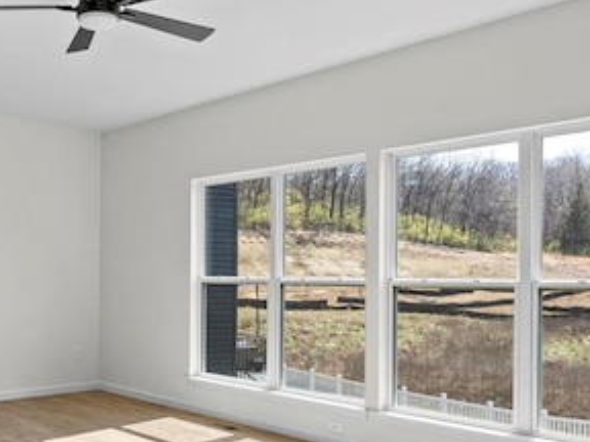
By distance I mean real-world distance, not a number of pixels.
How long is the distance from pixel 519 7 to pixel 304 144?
175 cm

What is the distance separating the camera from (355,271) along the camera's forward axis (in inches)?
207

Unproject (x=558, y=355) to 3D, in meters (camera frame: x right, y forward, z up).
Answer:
(1.50, 4.31, -0.80)

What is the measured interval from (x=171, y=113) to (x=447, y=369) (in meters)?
3.50

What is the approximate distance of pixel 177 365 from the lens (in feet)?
20.5

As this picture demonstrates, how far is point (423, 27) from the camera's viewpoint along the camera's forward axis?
456 centimetres

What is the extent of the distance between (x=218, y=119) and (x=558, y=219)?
293 cm

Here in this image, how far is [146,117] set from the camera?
6.66 meters

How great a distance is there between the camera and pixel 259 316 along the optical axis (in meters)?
5.86

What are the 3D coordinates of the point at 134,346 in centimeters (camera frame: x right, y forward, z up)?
(-164, 667, -129)

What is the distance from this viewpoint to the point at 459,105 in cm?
468

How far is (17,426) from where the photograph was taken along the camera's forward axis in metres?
5.10

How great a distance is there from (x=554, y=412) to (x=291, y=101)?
2887mm

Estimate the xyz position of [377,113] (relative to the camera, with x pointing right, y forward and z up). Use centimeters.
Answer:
(54, 505, 74)

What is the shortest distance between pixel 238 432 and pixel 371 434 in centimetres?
109

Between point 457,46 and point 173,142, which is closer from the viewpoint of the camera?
point 457,46

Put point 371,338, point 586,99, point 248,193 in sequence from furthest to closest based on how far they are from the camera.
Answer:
1. point 248,193
2. point 371,338
3. point 586,99

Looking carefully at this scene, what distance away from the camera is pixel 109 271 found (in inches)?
278

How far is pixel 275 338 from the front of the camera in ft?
18.7

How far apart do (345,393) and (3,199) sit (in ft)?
12.3

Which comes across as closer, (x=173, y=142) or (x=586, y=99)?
(x=586, y=99)

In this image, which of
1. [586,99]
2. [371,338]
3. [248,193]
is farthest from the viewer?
[248,193]

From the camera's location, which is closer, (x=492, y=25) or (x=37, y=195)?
(x=492, y=25)
